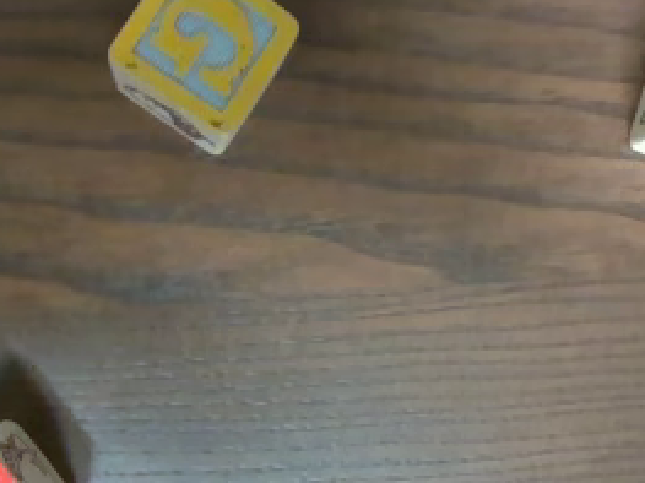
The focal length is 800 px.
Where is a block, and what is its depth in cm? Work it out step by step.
Position in the image: (204, 40)
Opposite edges: (138, 6), (263, 92)
Size in the image = √((263 − 138)² + (92 − 6)²) = 152 px
Real size ≈ 3.1 cm
Distance from the camera = focal length × real size ÷ size in the image = 800 × 3.1 ÷ 152 = 16.3 cm
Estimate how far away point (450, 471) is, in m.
0.210
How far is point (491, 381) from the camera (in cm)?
21.2
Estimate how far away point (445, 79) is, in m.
0.207
